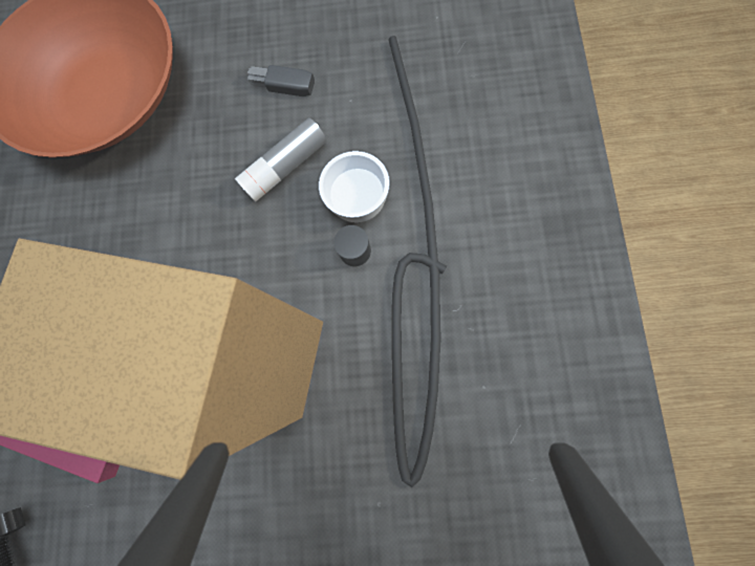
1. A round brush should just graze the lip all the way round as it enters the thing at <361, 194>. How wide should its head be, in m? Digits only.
0.043
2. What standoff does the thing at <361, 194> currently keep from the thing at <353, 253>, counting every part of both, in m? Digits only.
0.007
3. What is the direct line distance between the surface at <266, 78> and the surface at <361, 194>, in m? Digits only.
0.120
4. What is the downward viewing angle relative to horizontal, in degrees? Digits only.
78
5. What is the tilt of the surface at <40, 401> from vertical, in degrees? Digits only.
90
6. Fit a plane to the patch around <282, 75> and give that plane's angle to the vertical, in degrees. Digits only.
90
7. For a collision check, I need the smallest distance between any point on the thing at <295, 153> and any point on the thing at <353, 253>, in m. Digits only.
0.064
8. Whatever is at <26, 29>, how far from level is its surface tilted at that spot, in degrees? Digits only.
53
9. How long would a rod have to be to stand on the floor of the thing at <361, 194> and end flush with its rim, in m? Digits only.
0.016
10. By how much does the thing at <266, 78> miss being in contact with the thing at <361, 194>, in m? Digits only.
0.069
